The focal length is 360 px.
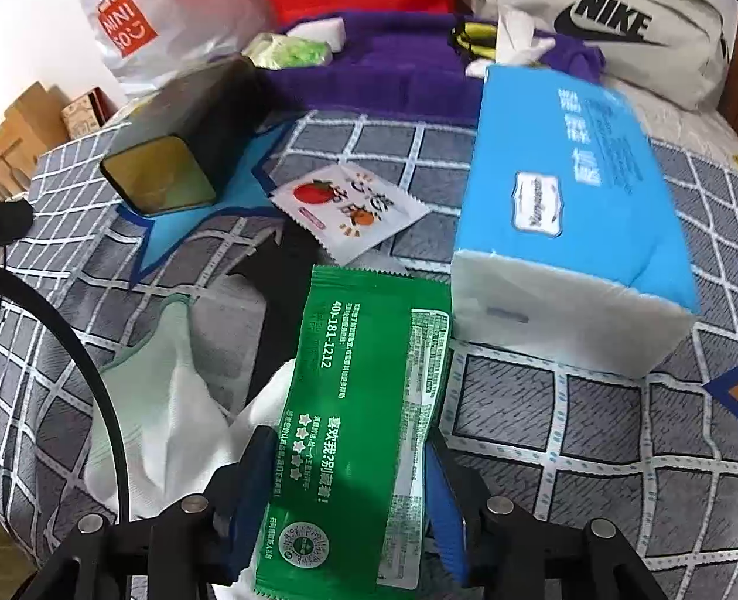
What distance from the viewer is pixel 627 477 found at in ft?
0.311

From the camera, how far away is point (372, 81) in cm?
21.9

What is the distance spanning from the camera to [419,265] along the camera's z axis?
16.6 cm

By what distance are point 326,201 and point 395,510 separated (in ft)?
0.467

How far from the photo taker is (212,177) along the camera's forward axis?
0.665 feet

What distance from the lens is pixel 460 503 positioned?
72 millimetres

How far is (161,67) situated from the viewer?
1.185ft

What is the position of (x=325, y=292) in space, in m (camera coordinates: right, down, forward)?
(-0.016, -0.003, 0.134)

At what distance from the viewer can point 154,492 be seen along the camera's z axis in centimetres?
11.5

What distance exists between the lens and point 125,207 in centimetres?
22.8

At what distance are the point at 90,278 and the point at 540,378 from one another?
0.909ft

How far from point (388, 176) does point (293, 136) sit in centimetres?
8.6

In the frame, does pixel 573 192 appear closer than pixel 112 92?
Yes

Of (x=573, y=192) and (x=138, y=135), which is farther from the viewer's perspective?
(x=138, y=135)

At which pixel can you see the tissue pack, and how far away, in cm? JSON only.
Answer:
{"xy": [570, 197], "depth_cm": 10.1}

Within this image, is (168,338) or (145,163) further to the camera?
(145,163)

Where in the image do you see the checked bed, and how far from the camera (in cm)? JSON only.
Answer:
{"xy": [545, 414], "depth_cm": 11.9}

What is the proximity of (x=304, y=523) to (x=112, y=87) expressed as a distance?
94.4 cm

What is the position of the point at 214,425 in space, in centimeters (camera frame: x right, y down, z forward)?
(-5.5, 4.4, 11.4)
